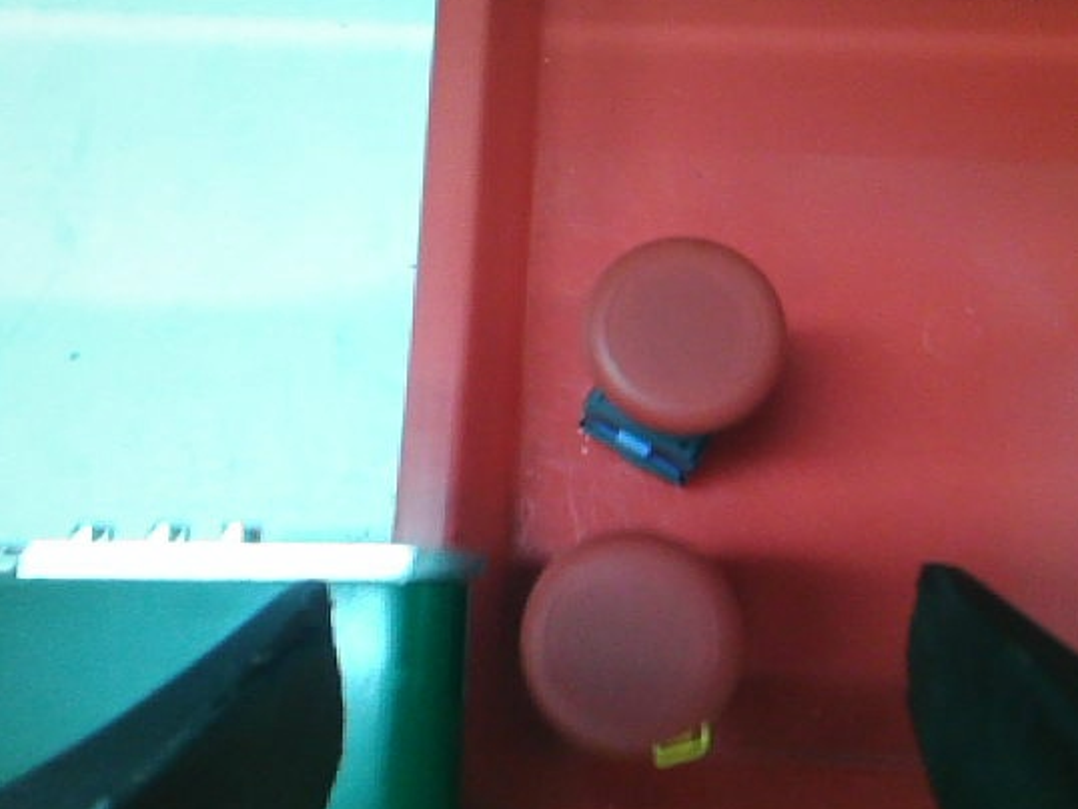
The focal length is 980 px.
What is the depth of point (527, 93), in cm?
26.9
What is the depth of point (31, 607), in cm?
17.6
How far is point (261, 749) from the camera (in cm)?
9.1
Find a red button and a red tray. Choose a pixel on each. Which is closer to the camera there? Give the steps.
Red button: at (686, 327), depth ≈ 18.2 cm
Red tray: at (992, 191), depth ≈ 27.0 cm
Compare the depths: 18.2 < 27.0
Closer to the camera: red button
